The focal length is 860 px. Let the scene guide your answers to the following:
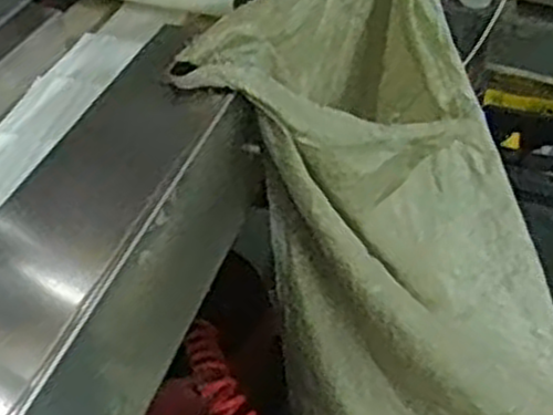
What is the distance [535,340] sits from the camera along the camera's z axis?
4.251 feet

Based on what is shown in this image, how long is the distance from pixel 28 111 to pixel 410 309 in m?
0.459

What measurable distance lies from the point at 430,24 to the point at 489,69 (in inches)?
42.52

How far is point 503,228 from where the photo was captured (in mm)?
1348

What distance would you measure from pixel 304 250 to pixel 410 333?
0.164 m

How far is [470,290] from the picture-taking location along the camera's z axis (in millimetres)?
1300

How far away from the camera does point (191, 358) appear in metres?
1.189

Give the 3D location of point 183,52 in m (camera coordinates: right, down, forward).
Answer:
(-0.076, -0.128, 0.725)

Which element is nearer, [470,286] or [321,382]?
[321,382]

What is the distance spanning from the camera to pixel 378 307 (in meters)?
0.893

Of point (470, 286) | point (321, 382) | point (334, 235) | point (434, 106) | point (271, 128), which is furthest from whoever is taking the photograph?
point (470, 286)

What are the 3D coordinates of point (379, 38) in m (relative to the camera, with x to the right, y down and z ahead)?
(0.142, -0.232, 1.168)

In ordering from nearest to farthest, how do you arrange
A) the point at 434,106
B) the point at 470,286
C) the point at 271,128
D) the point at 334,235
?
the point at 271,128 → the point at 334,235 → the point at 434,106 → the point at 470,286

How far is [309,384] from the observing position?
1004 millimetres

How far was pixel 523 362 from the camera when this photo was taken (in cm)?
124.9

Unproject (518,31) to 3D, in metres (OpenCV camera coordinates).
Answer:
(0.499, -0.365, 1.730)

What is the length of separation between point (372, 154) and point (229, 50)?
196mm

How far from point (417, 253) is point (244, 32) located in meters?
0.590

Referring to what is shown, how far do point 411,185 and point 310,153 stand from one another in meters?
0.527

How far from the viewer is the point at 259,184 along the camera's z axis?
2.684 feet

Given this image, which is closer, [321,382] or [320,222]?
[320,222]

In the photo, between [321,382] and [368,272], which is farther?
[321,382]

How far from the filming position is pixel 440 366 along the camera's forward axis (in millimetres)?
1003
